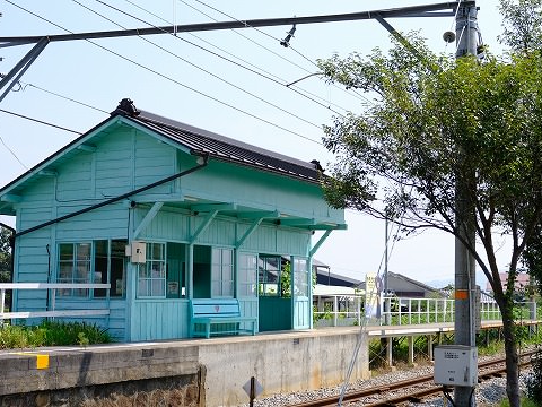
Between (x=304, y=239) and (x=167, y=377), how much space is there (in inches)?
349

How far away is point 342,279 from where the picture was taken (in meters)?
65.0

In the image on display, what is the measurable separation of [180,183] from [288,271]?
6.39 metres

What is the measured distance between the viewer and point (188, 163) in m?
16.6

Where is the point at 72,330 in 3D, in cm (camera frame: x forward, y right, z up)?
(1502, -375, -240)

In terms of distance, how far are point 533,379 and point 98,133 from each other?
11.0 meters

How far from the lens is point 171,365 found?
46.0 ft

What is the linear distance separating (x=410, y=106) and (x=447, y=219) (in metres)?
1.74

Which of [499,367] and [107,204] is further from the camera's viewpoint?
[499,367]

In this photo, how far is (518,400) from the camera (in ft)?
36.8

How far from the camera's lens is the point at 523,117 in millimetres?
9729

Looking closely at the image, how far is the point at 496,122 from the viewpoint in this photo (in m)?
9.69

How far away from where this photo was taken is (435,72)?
34.5 feet

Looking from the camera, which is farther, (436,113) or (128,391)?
(128,391)

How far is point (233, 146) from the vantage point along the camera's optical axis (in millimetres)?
19390

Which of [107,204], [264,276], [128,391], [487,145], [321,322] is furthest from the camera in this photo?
[321,322]

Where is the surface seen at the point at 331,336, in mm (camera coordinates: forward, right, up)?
(19739, 1521, -3340)

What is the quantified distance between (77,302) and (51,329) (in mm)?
2219

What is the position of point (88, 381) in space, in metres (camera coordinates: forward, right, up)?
(12.42, -2.85, -2.78)

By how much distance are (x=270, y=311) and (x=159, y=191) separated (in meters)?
6.37

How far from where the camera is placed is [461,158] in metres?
10.3

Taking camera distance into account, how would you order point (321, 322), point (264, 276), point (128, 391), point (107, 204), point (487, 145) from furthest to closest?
1. point (321, 322)
2. point (264, 276)
3. point (107, 204)
4. point (128, 391)
5. point (487, 145)

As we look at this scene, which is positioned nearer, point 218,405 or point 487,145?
point 487,145
